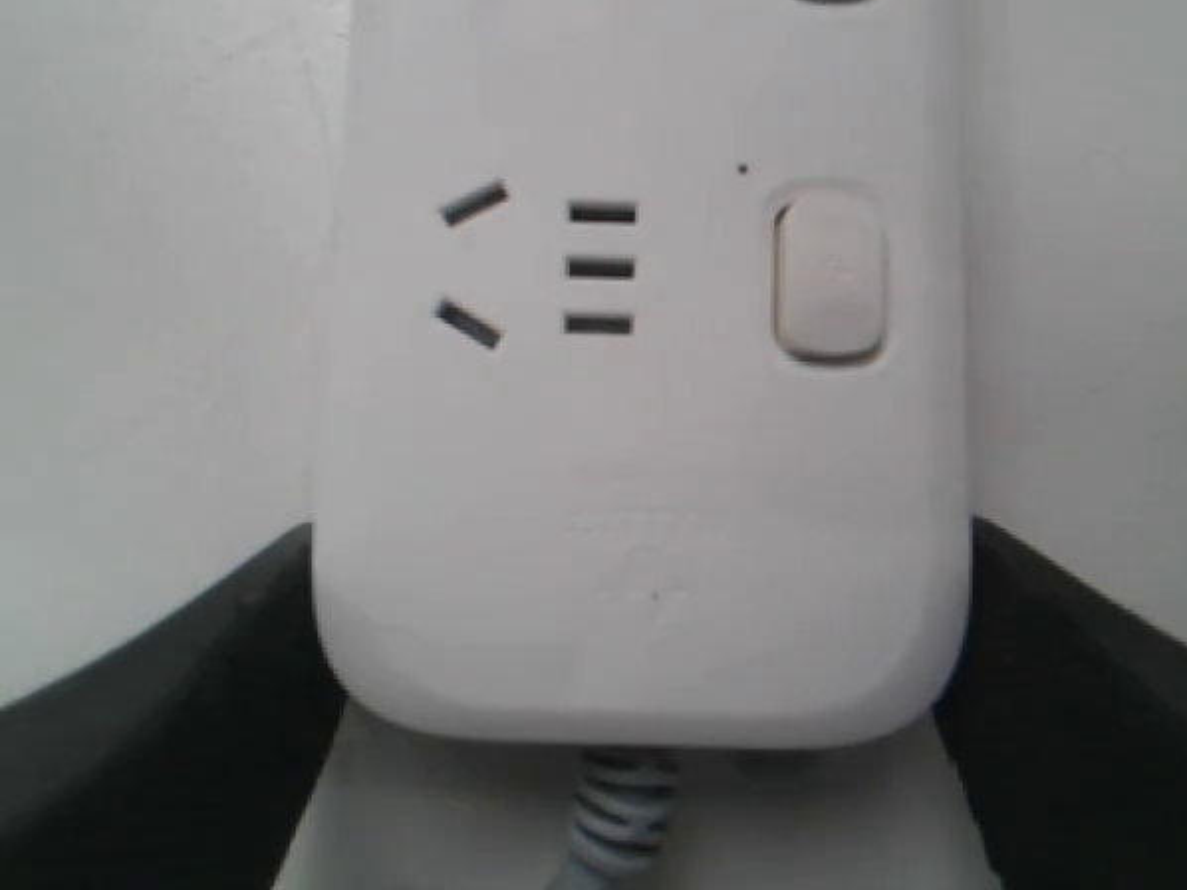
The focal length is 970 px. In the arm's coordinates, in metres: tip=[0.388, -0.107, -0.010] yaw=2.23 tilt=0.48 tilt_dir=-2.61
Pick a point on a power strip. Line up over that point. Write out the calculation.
Power strip: at (638, 434)
Going straight down, the gripper lands at: (645, 629)
Offset right in the picture ≈ -0.002 m
Offset up in the picture ≈ 0.023 m
Picture right, in the arm's axes = (cos(yaw), sin(yaw)) = (cos(2.23), sin(2.23)) = (-0.612, 0.790)
Picture up, in the arm's axes = (-sin(yaw), cos(yaw)) = (-0.790, -0.612)
Move = offset right × picture right + offset up × picture up = -0.002 × (-0.612, 0.790) + 0.023 × (-0.790, -0.612) = (-0.017, -0.016) m
New position = tip + move = (0.388, -0.107) + (-0.017, -0.016) = (0.371, -0.123) m
Length of the move = √((-0.017)² + (-0.016)²) = 0.023 m
Lined up already (within 0.02 m)? 0.023 ≥ 0.02, so no
